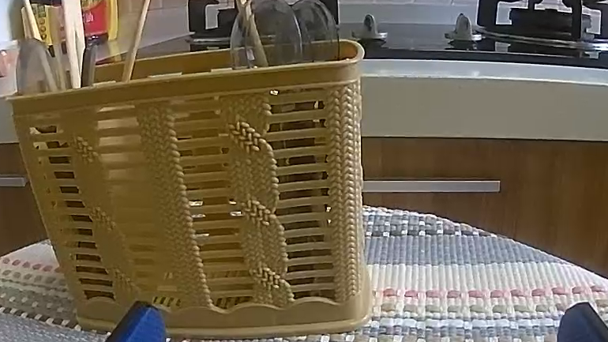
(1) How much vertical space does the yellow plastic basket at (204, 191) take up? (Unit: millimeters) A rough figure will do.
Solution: 142 millimetres
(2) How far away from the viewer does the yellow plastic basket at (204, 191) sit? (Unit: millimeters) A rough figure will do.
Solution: 221 millimetres
